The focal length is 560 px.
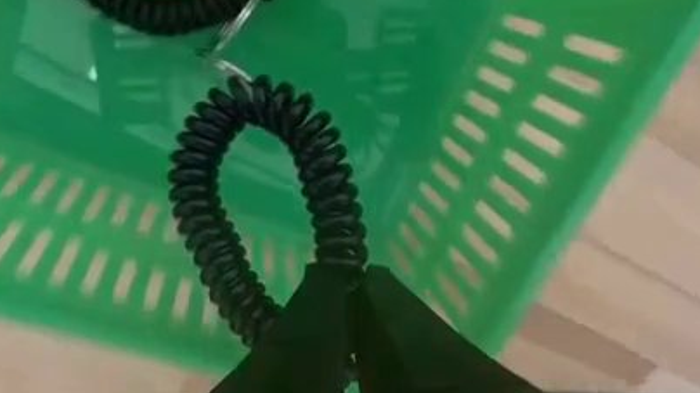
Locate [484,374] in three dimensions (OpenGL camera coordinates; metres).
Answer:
(0.015, -0.021, -0.068)

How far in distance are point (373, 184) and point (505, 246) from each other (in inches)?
2.00

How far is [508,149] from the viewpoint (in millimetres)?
140

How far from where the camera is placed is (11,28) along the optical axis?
136mm

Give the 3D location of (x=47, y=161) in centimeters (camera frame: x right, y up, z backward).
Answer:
(-8.6, 1.0, -15.0)

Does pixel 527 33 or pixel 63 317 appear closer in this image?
pixel 63 317

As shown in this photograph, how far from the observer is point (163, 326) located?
0.404 feet

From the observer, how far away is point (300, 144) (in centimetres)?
10.8

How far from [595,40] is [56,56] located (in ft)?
0.429

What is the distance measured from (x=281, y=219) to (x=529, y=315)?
9.6cm

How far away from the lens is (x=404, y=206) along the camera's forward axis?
6.78 inches

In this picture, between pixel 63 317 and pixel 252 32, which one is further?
pixel 252 32

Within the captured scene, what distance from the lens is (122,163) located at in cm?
15.7

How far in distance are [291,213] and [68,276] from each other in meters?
0.069

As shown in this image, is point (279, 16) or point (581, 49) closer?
point (581, 49)

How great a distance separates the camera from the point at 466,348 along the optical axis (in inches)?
2.94

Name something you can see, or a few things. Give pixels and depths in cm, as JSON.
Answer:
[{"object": "black spring keychain", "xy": [265, 201], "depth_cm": 16.9}]

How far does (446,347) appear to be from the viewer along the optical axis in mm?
74
